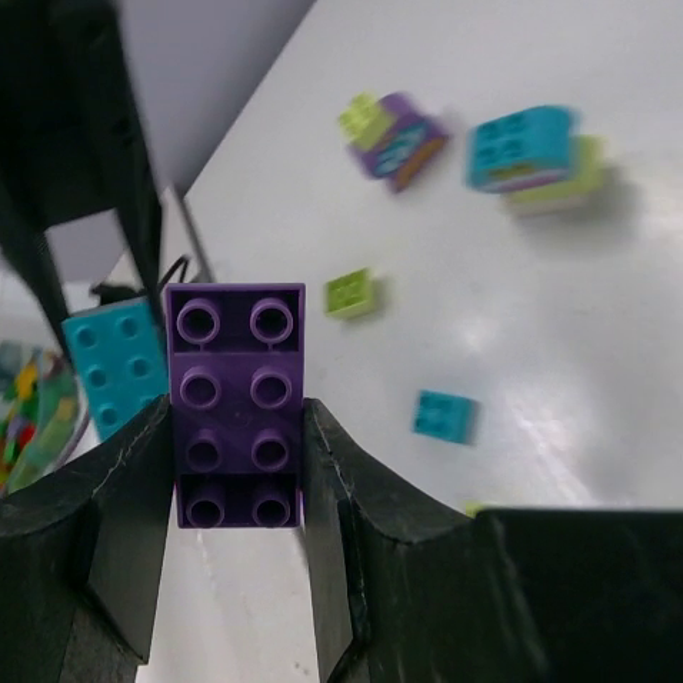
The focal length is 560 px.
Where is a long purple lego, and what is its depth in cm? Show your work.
Location: (235, 405)
Opposite edges: (233, 285), (233, 527)
Apparent span = 527 − 285 = 242 px
Real span ≈ 6.2 cm
Distance from the camera = focal length × real span / apparent span = 560 × 6.2 / 242 = 14.3 cm
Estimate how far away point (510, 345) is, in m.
0.374
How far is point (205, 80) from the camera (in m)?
0.721
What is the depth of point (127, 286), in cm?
60.2
